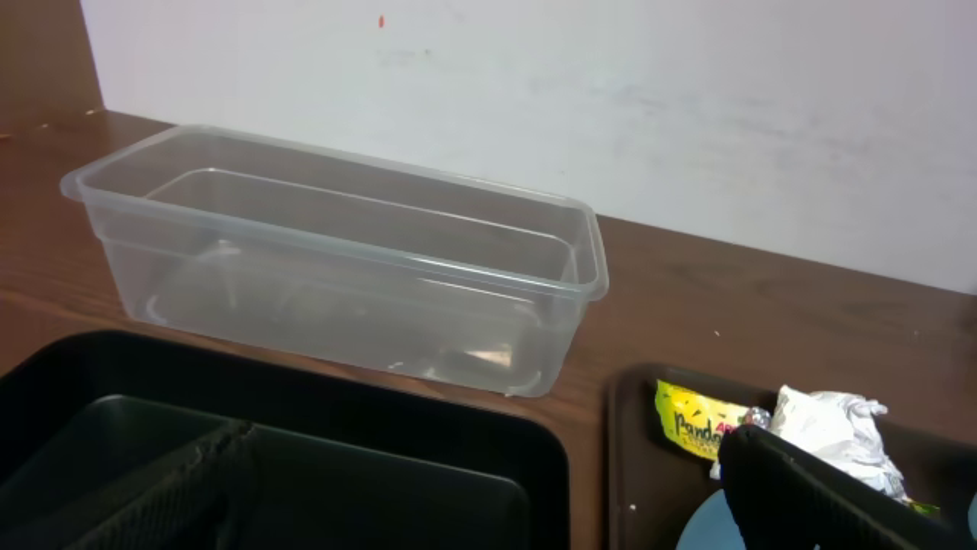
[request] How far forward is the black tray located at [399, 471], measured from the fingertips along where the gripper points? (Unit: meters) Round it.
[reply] 0.12 m
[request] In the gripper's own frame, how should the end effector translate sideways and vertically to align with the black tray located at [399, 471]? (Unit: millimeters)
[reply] 50 mm to the left, 140 mm down
